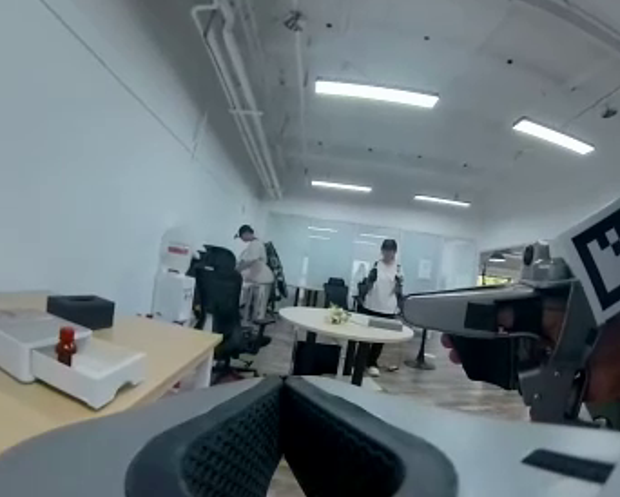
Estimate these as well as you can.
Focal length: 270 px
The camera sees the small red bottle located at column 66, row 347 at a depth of 40 centimetres.
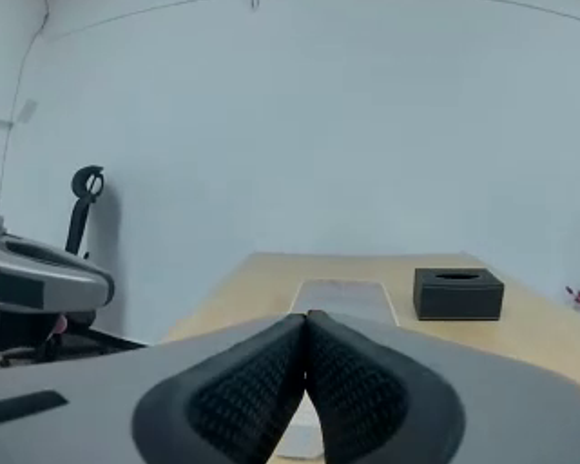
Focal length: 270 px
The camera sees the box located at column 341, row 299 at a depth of 58 centimetres.
